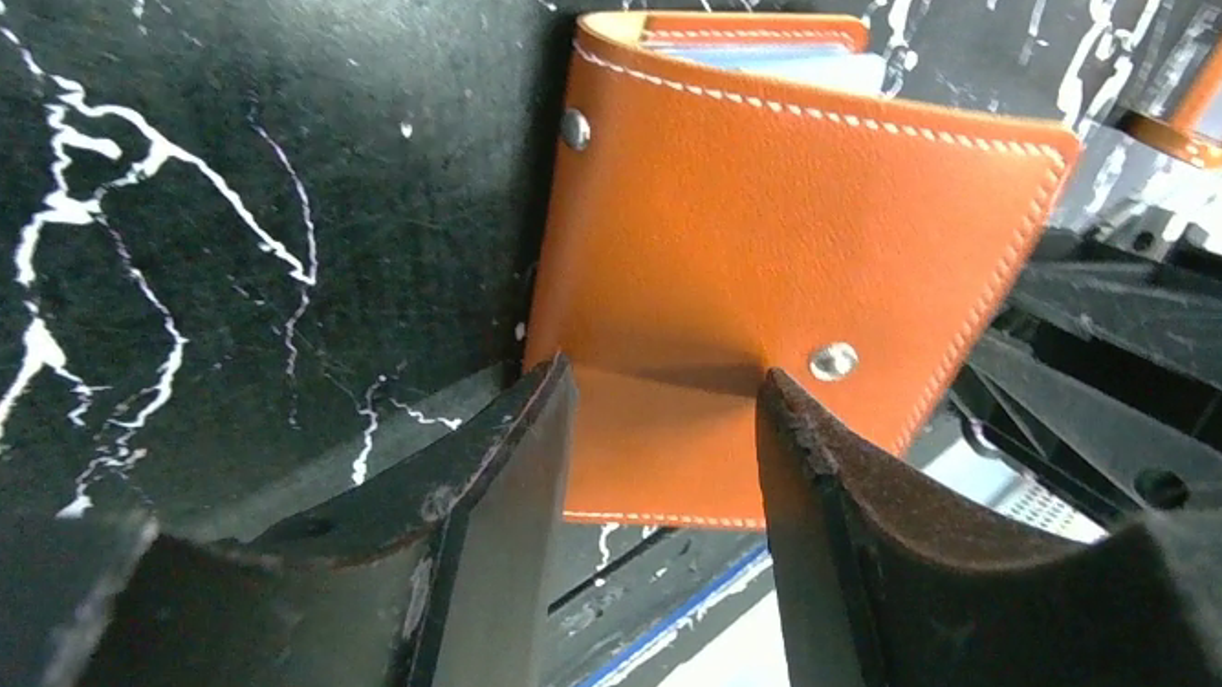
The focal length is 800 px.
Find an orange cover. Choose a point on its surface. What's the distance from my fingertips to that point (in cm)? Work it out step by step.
Where the fingertips would meet: at (656, 373), depth ≈ 14.9 cm
Orange cover: at (788, 217), depth ≈ 13.0 cm
Ahead = object depth − fingertip depth = 13.0 − 14.9 = -1.9 cm
Right of the fingertips ≈ 2.2 cm
Down from the fingertips ≈ -2.8 cm
Distance = √(ahead² + right² + down²) = √((-1.9)² + 2.2² + (-2.8)²) = 4.0 cm
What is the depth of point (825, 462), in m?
0.093
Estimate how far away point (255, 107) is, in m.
0.097
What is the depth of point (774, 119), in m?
0.120
